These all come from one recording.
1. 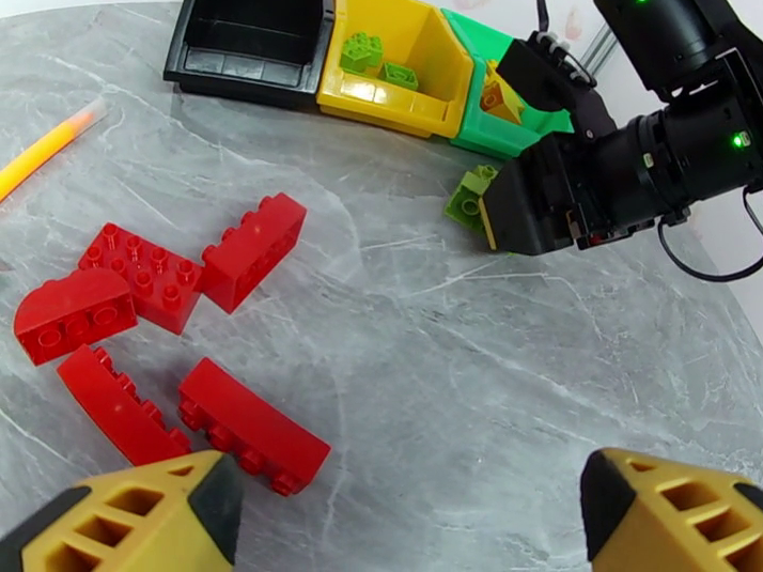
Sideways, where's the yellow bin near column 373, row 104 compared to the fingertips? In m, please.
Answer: 0.032 to the left
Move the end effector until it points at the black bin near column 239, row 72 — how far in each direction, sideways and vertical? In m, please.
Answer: 0.128 to the left, 0.071 up
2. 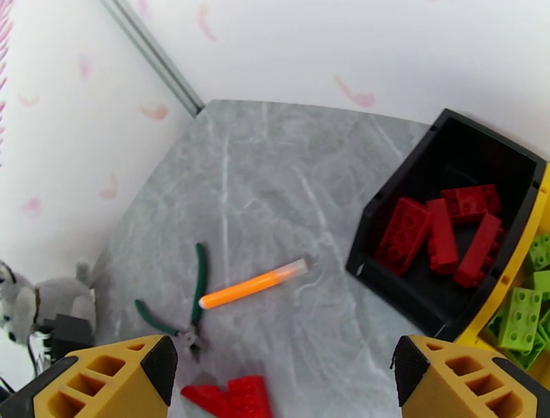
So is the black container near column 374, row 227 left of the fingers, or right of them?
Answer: right
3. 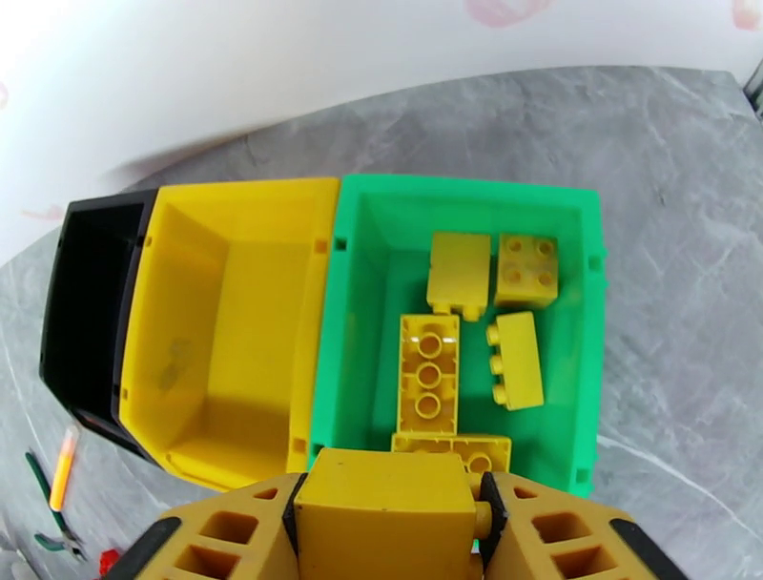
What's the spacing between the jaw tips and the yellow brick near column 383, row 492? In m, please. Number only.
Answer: 0.016
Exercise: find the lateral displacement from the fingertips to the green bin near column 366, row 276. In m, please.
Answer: 0.015 to the left
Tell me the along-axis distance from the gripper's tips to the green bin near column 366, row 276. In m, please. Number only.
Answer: 0.121
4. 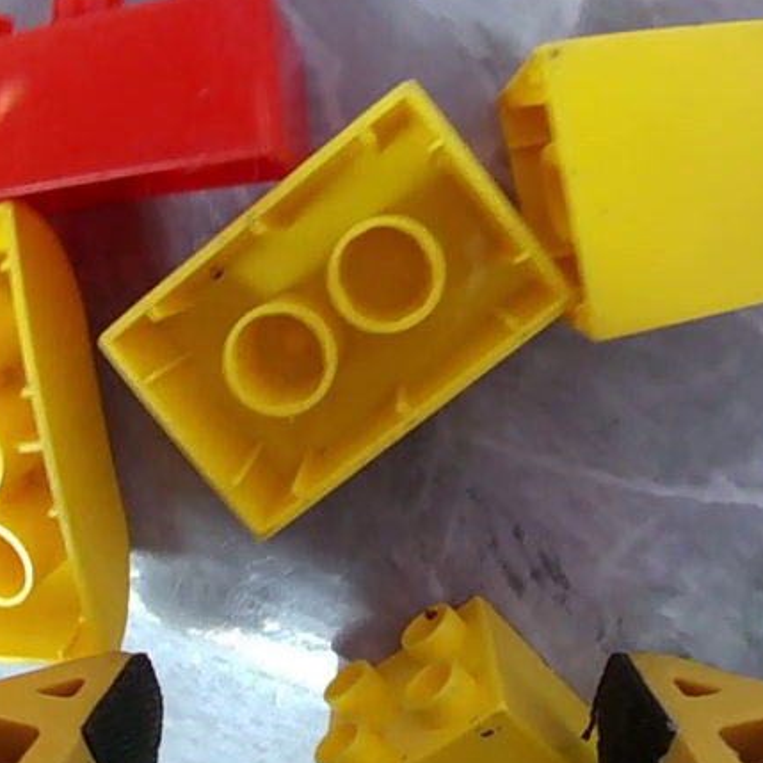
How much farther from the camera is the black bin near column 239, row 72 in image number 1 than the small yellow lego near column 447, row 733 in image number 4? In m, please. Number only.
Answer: 0.207
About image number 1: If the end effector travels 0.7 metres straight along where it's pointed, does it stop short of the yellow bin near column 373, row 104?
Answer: No
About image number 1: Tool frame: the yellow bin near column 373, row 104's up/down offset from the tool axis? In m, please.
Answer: 0.036 up
